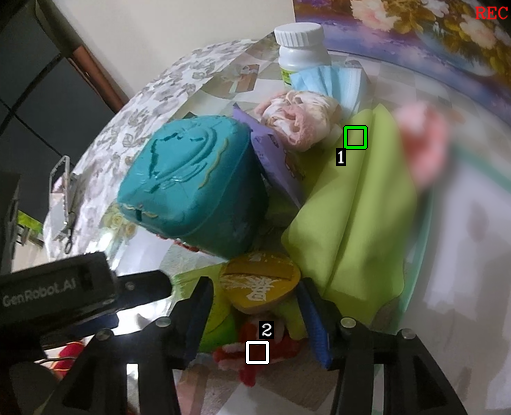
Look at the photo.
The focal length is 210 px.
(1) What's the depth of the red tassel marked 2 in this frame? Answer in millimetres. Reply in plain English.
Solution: It's about 102 millimetres away.
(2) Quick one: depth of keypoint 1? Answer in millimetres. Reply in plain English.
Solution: I'd estimate 126 millimetres.
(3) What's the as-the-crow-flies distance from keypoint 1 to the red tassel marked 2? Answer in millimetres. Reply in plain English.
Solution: ~149 millimetres
